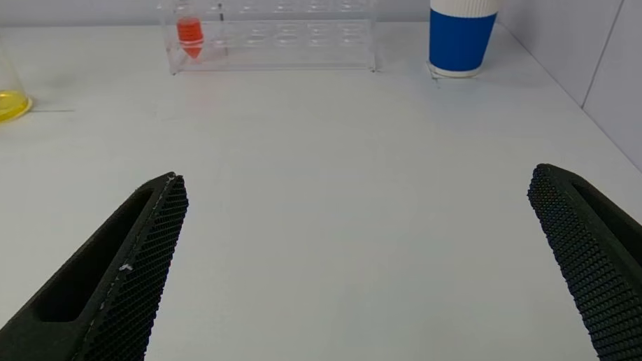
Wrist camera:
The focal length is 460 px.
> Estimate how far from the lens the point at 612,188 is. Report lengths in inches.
Approximately 13.8 inches
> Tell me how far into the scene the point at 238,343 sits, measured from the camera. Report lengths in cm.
Approximately 24.2 centimeters
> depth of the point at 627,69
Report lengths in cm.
Approximately 38.3 centimeters
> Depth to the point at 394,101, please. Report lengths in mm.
Approximately 466 millimeters
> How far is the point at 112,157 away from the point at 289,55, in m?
Approximately 0.245 meters
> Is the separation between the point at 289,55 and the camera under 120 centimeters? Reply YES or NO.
YES
